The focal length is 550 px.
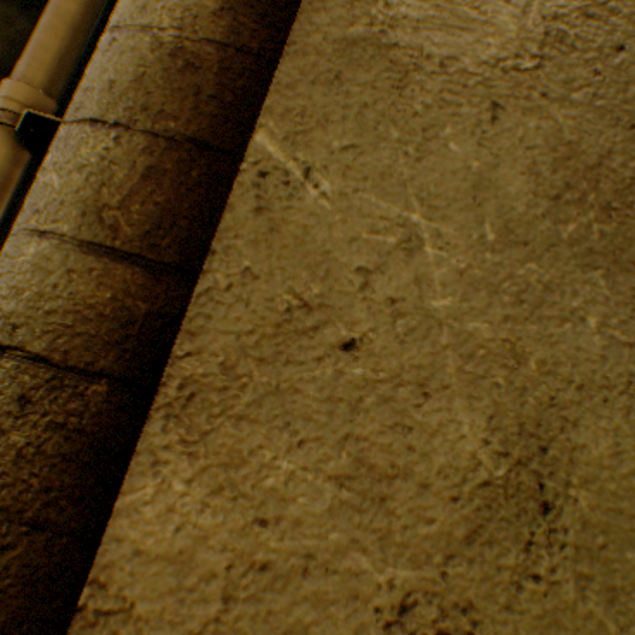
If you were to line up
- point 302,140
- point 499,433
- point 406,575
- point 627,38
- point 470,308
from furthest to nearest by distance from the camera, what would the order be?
point 627,38 → point 302,140 → point 470,308 → point 499,433 → point 406,575

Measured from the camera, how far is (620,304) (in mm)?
1367

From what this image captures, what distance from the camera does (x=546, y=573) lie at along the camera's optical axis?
115 centimetres

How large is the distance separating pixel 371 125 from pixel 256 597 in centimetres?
117

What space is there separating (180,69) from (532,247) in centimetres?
130

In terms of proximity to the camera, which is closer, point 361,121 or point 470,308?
point 470,308

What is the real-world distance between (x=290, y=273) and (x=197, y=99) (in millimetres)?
899

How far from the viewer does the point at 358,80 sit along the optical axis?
151 centimetres

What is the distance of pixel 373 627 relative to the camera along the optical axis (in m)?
1.09

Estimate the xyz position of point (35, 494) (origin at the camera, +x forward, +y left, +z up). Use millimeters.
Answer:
(1489, 767, -487)

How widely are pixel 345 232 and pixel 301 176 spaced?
0.59 ft

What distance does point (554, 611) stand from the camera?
112 cm

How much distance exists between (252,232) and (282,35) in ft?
3.28

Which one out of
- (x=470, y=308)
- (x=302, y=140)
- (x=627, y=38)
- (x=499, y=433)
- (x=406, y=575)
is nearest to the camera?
(x=406, y=575)

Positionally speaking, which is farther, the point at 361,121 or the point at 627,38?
the point at 627,38

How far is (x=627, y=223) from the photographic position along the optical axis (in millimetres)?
1441

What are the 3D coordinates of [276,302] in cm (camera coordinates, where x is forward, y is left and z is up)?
(131, 9, 3)

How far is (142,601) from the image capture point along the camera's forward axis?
108 cm

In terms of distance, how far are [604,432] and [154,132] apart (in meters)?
1.59

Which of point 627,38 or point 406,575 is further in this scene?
point 627,38

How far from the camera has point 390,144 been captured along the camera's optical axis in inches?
57.5

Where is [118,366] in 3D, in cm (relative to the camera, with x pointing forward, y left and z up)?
(161, 57, -15)

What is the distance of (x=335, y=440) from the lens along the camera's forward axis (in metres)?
1.21
